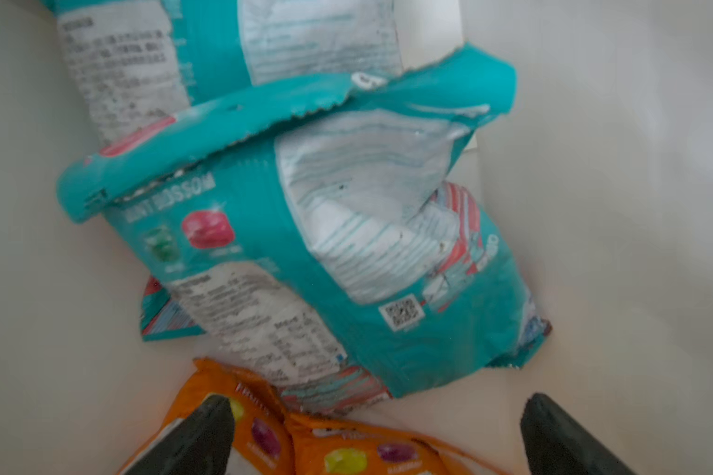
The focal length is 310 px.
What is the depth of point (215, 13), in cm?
8.5
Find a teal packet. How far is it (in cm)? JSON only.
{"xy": [177, 31], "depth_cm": 8.5}
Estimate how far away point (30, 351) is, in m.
0.091
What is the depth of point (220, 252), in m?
0.092
